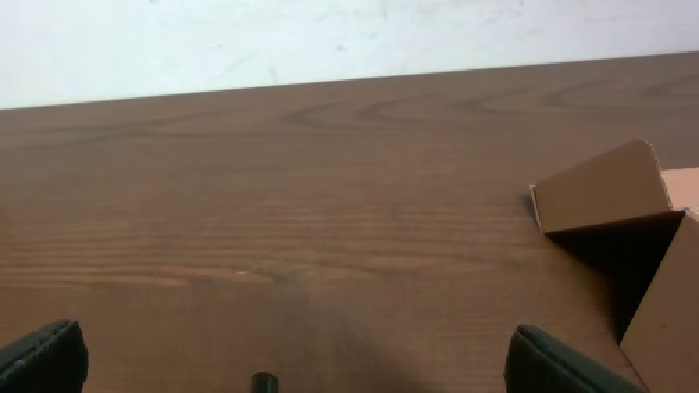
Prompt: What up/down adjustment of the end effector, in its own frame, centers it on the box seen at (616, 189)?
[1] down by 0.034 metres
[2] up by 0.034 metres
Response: [1]

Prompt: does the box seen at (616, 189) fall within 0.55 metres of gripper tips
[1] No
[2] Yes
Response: [2]

